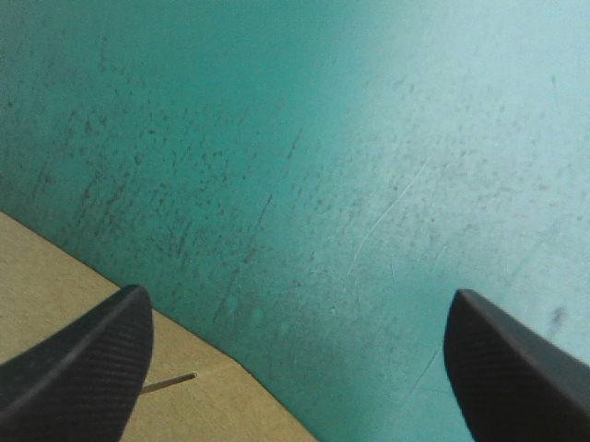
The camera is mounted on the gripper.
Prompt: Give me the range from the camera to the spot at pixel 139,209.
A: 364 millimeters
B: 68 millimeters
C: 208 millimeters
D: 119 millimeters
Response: A

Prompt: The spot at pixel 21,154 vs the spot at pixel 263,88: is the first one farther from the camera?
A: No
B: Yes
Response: B

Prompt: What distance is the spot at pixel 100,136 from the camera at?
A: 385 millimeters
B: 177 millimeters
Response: A

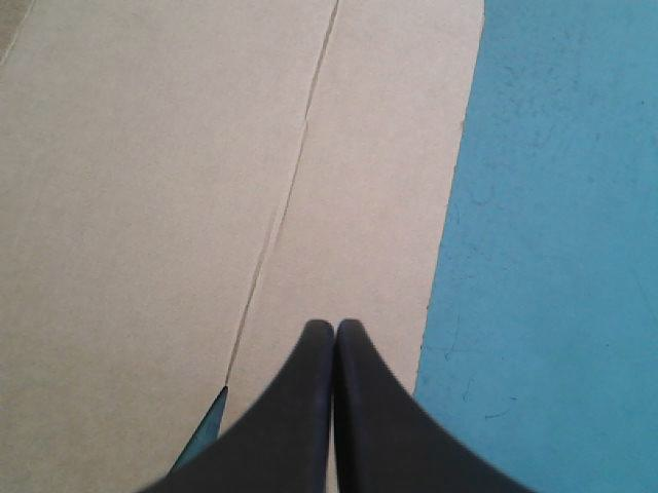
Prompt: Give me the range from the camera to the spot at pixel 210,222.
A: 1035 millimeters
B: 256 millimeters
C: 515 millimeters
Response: B

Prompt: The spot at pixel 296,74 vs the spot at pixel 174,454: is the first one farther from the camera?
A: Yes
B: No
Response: A

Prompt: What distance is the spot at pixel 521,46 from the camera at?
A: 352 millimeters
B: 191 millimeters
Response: A

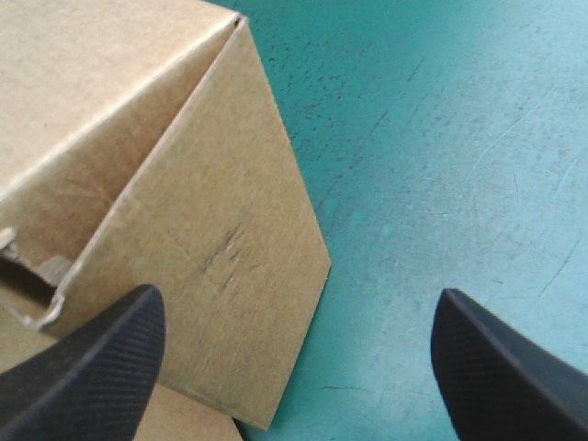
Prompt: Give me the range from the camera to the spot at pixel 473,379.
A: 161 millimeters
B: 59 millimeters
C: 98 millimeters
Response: C

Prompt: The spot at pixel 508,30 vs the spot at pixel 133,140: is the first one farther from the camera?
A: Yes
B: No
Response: A

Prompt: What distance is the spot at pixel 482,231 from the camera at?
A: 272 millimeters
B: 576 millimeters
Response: A

